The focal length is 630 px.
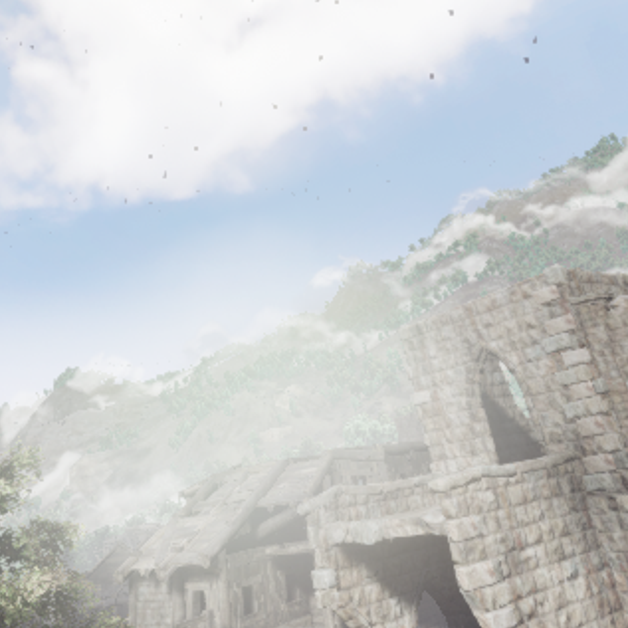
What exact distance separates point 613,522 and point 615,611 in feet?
6.07

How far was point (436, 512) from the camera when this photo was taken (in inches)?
586

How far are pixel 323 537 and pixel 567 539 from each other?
5568mm

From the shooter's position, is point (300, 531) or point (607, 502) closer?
point (607, 502)

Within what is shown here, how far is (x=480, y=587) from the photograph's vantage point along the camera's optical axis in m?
14.0

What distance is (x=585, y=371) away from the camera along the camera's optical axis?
17155 millimetres

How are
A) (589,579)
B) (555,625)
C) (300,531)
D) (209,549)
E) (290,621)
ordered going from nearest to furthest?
(555,625), (589,579), (209,549), (290,621), (300,531)

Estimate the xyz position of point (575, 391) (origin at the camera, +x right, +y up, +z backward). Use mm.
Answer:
(6483, -1781, -17398)

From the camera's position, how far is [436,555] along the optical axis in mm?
18053

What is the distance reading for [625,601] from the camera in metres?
16.8

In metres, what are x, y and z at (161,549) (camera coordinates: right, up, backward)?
(-6.18, -9.07, -26.37)

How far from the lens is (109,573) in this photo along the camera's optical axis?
5806 centimetres

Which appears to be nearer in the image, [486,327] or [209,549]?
[486,327]

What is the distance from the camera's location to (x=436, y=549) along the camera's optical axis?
18.1m

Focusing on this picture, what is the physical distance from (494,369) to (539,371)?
225 inches

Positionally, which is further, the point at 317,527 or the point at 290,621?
the point at 290,621

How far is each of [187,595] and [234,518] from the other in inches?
124

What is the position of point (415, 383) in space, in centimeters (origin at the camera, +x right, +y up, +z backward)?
(312, -207, -2158)

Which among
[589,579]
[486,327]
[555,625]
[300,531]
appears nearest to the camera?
[555,625]

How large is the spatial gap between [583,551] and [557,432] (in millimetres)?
2745

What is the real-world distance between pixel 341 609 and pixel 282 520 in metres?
10.3

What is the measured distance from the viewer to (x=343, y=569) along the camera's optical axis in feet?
53.0

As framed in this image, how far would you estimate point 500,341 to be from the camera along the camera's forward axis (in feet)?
62.7
